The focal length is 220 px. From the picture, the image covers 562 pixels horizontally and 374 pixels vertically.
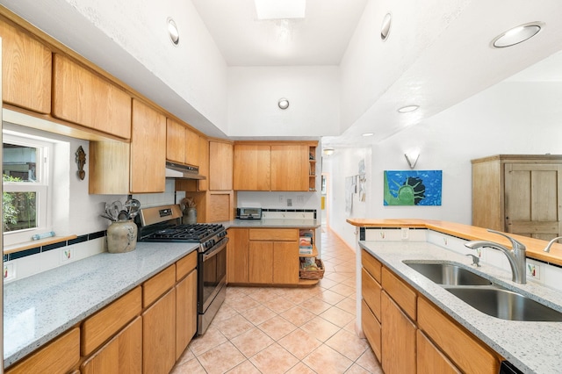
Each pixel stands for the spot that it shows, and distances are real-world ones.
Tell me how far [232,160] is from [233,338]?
7.70 feet

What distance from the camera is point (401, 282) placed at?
138cm

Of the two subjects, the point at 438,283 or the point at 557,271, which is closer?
the point at 557,271

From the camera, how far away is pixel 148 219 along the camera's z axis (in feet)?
7.16

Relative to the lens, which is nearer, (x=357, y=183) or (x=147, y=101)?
(x=147, y=101)

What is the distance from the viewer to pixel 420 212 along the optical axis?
12.9ft

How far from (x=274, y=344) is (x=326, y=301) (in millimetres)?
990

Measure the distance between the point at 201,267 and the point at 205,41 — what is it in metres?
2.35

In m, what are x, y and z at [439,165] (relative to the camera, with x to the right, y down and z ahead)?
(2.89, -0.39, 3.94)

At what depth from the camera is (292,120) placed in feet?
10.4

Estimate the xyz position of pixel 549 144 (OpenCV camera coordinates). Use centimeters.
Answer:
(479, -76, 387)

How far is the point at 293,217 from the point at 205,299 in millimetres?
1896

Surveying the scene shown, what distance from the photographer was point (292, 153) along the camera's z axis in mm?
3408

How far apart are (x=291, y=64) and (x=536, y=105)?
4505 millimetres

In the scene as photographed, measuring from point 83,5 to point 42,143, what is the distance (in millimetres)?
973

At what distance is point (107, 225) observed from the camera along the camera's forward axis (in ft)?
5.94

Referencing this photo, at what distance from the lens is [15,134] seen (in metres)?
1.30

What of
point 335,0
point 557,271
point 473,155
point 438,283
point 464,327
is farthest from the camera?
point 473,155

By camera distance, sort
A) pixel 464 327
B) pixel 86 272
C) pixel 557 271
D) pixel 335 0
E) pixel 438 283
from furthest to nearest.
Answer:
pixel 335 0 > pixel 438 283 > pixel 86 272 > pixel 557 271 > pixel 464 327

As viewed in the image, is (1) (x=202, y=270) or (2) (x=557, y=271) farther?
(1) (x=202, y=270)

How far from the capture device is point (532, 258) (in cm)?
120

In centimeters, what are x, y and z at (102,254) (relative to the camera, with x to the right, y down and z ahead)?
(-139, 52, 169)

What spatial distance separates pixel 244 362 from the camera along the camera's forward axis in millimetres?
1770
